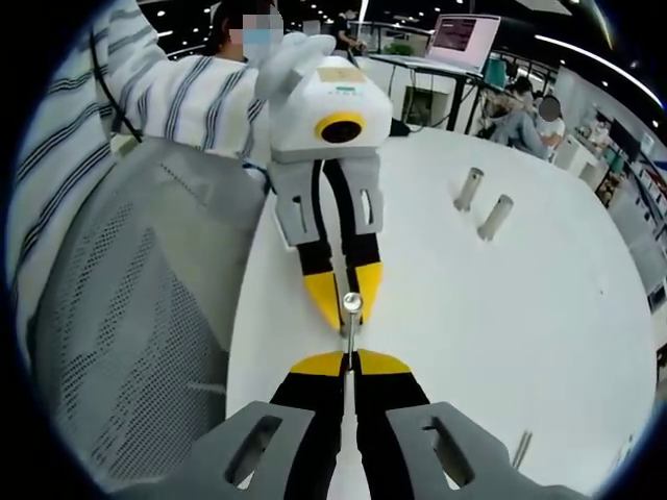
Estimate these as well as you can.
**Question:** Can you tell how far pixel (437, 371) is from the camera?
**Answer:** It's 15.9cm away.

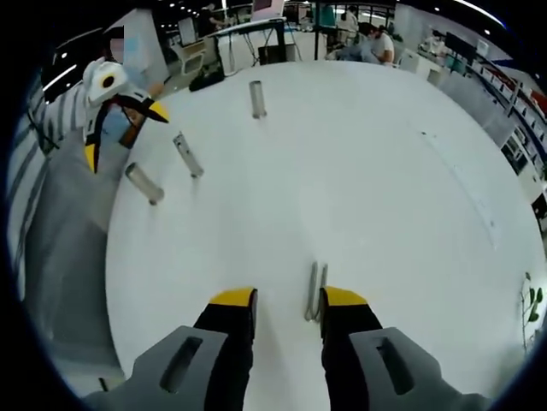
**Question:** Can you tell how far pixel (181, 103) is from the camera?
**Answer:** It's 36.4cm away.

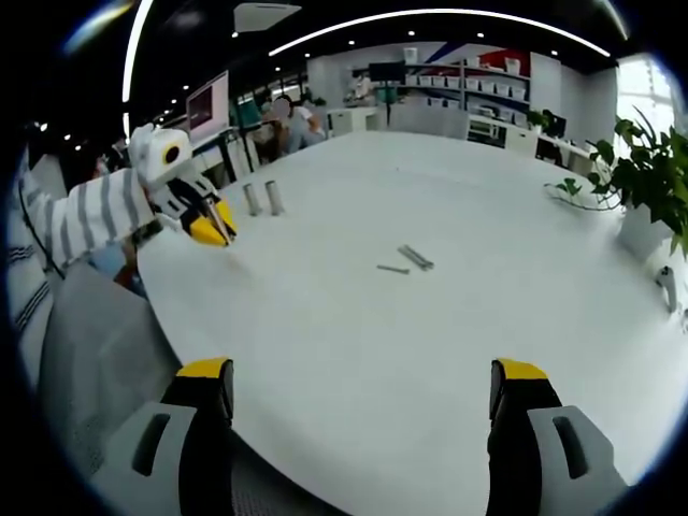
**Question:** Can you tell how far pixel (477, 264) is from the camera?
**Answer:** It's 26.0cm away.

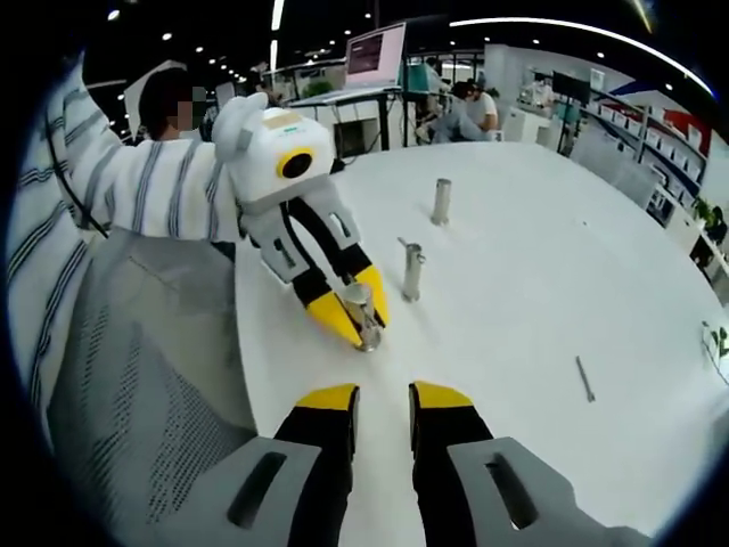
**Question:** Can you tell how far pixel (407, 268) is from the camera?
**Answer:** It's 21.3cm away.

